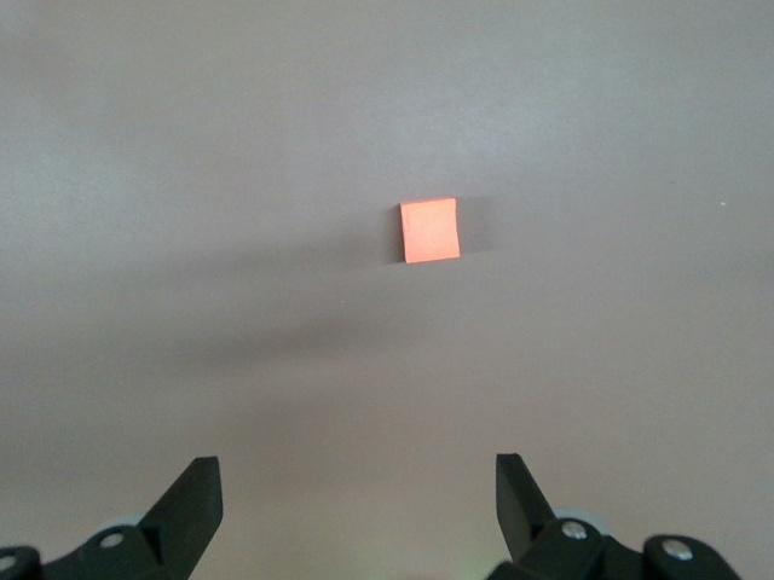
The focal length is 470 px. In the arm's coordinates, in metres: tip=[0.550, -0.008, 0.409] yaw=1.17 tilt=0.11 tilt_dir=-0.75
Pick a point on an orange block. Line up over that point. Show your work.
Orange block: at (429, 231)
Where the gripper would land: (390, 265)
Offset right in the image ≈ 0.045 m
Offset up in the image ≈ 0.046 m
Image right, in the arm's axes = (cos(yaw), sin(yaw)) = (cos(1.17), sin(1.17)) = (0.390, 0.921)
Image up, in the arm's axes = (-sin(yaw), cos(yaw)) = (-0.921, 0.390)
Move = offset right × image right + offset up × image up = 0.045 × (0.390, 0.921) + 0.046 × (-0.921, 0.390) = (-0.025, 0.059) m
New position = tip + move = (0.550, -0.008) + (-0.025, 0.059) = (0.525, 0.051) m
Distance to move = √((-0.025)² + 0.059²) = 0.064 m
Lined up to begin with (within 0.02 m)? 0.064 ≥ 0.02, so no
